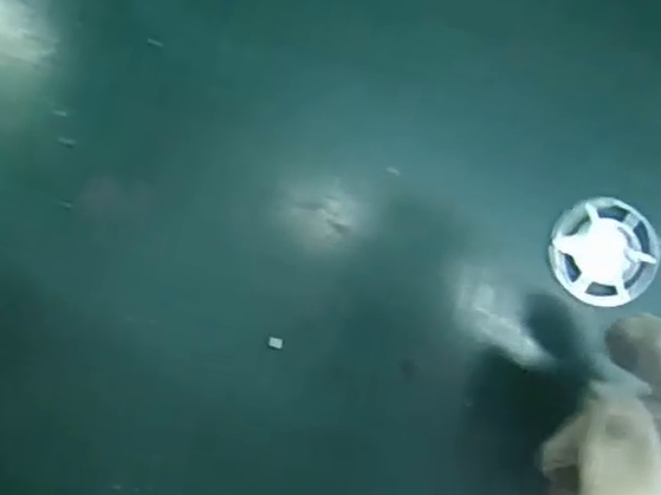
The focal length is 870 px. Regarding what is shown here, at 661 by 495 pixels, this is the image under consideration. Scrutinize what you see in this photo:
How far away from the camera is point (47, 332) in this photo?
1.289 ft

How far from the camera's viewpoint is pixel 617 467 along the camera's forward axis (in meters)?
0.236

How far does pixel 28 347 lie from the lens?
15.36 inches

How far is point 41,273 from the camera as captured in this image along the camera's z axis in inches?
15.61

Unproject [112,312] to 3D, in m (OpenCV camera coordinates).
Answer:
(-0.097, 0.030, 0.399)

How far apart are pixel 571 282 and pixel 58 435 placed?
8.99 inches

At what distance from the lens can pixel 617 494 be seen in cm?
23.4

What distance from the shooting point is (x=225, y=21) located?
39.1 cm

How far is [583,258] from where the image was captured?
330 millimetres

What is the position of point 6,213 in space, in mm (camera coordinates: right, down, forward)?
(-138, -13, 391)

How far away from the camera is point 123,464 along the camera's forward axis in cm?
38.6

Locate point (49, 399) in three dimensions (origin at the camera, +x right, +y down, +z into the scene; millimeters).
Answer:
(-122, 67, 388)

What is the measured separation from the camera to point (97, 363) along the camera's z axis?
0.395m
